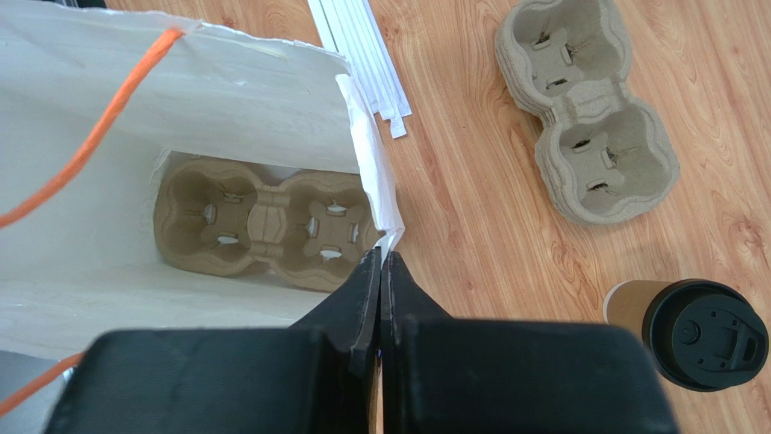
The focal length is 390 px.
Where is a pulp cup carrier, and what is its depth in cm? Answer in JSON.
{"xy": [267, 226], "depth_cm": 35.9}
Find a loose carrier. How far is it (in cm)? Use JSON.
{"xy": [588, 136], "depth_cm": 36.8}
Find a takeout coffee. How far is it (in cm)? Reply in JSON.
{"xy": [696, 330], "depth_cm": 30.0}
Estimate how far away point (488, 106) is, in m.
0.405
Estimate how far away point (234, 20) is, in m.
0.408
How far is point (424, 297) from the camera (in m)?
0.098
